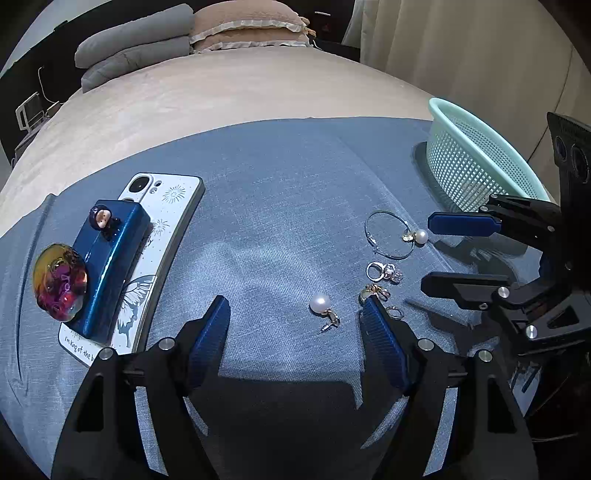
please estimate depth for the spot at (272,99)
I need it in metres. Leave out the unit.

0.292

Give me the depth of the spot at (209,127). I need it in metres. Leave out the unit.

0.223

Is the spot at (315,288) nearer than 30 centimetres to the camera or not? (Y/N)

Y.

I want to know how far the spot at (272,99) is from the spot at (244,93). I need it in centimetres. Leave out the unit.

5.3

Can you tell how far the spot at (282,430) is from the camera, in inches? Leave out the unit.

3.3

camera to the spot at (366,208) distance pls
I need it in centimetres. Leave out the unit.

17.5

